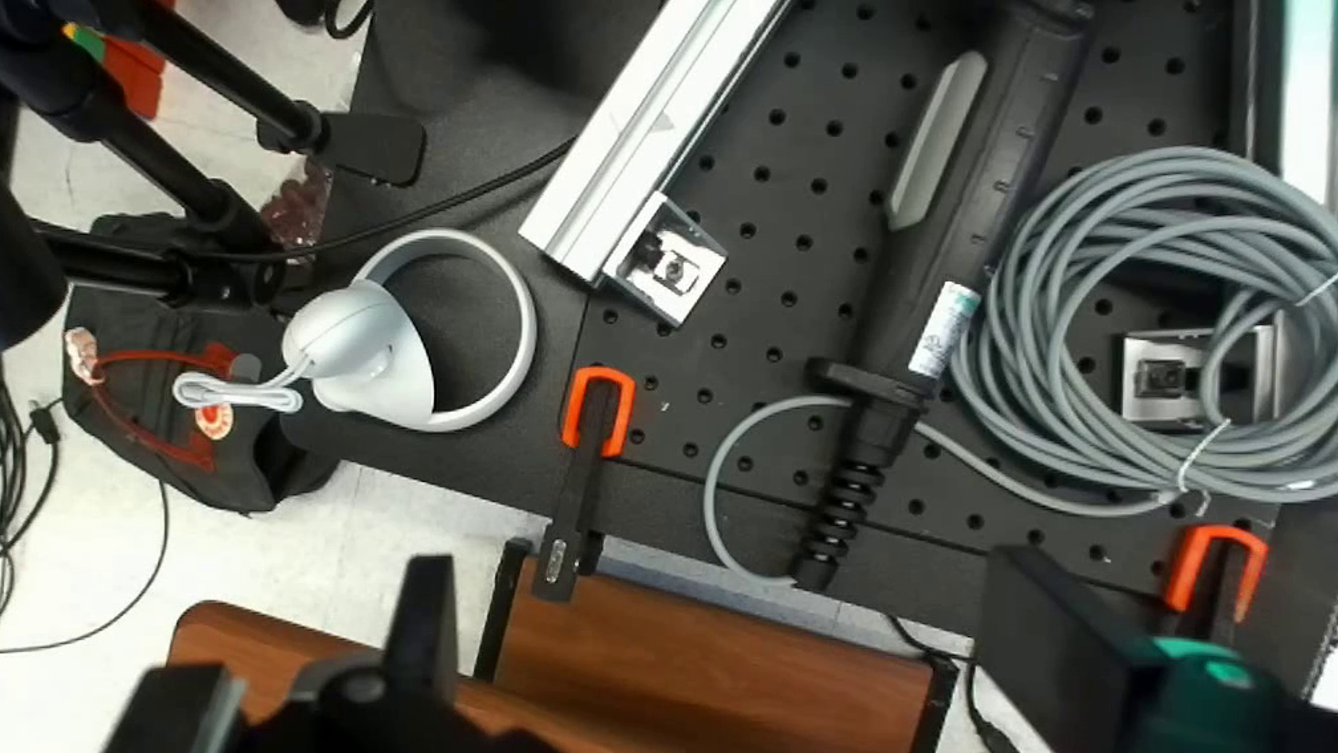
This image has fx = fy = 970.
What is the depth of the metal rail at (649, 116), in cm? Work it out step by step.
Real size: about 4.6 cm
Edge pixels: (609, 90), (692, 145)
Size in the image = sqrt((692 - 609)^2 + (145 - 90)^2) = 100 px
Distance from the camera = focal length * real size / size in the image = 970 * 4.6 / 100 = 44.6 cm
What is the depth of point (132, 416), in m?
1.216
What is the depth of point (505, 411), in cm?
50.1
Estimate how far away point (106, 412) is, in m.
1.230
